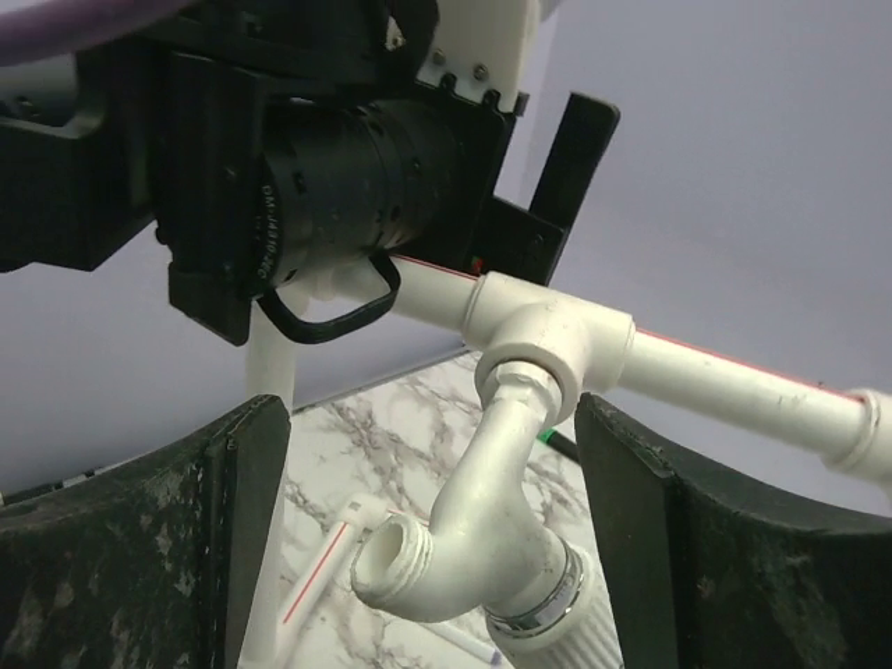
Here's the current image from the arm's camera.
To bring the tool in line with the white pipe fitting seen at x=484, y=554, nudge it right.
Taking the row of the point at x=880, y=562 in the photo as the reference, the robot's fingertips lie above it.
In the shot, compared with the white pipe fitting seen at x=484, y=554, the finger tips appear higher.
